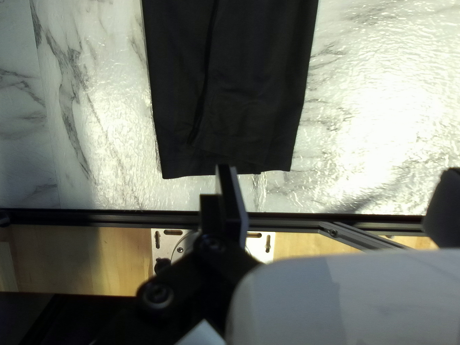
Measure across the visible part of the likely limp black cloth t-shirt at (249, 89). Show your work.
Real size ≈ 19.7 cm
Edge pixels: (150, 89), (305, 89)
Size in pixels = 305 - 150 = 155 px
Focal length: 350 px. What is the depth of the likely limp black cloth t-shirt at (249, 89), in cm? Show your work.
Depth = focal length · real size / size in pixels = 350 · 19.7 / 155 = 44.5 cm
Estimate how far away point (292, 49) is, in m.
0.43
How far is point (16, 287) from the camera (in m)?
0.60
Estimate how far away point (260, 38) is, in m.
0.43
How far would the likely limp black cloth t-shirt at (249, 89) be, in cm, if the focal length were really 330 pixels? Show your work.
Depth = focal length · real size / size in pixels = 330 · 19.7 / 155 = 41.9 cm
